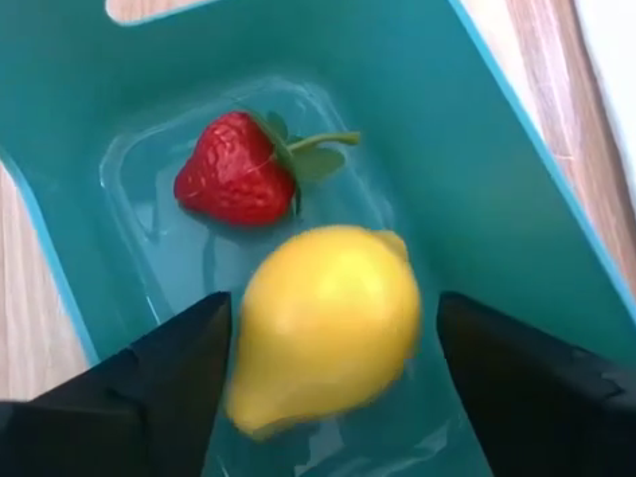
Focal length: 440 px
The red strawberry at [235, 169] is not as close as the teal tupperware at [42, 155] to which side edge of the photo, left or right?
left
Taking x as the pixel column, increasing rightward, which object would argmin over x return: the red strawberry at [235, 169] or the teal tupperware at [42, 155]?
the teal tupperware
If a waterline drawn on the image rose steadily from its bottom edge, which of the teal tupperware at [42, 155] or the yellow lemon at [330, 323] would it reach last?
the teal tupperware
